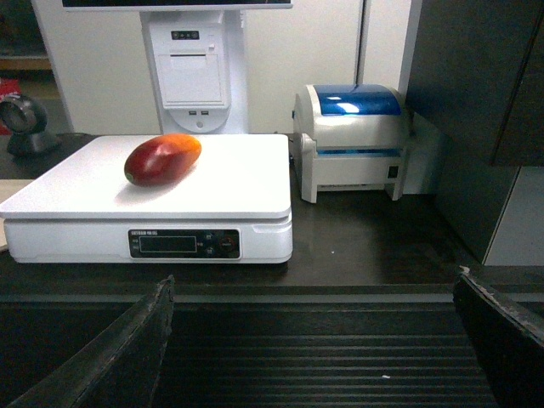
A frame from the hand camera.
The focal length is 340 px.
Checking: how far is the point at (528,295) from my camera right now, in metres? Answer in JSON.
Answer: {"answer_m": 0.409}
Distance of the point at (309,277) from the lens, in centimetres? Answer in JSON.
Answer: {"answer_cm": 42.1}
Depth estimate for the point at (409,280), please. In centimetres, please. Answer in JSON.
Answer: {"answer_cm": 41.8}
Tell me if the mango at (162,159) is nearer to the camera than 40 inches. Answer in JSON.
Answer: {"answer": true}
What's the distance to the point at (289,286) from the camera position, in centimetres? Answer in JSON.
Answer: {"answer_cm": 40.9}
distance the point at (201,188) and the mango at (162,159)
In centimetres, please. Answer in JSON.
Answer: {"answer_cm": 5.9}
